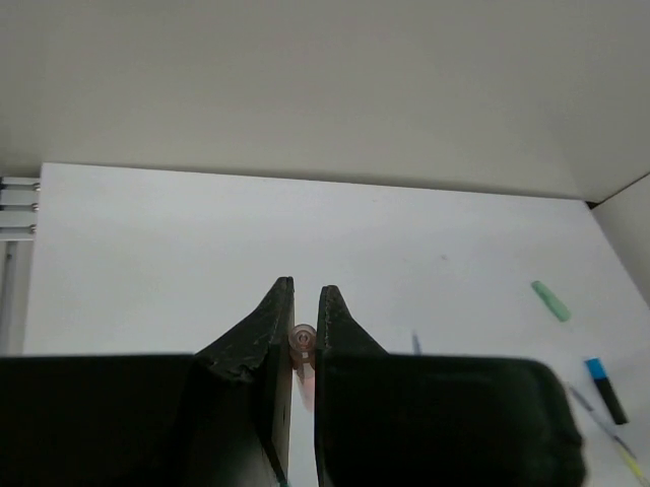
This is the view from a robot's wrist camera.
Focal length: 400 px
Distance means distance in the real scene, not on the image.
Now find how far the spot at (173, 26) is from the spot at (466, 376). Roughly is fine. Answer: 43 cm
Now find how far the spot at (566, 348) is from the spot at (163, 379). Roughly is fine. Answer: 80 cm
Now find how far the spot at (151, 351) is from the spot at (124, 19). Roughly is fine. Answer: 32 cm
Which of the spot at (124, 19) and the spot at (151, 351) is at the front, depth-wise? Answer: the spot at (124, 19)
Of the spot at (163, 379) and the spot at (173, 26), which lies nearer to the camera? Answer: the spot at (163, 379)
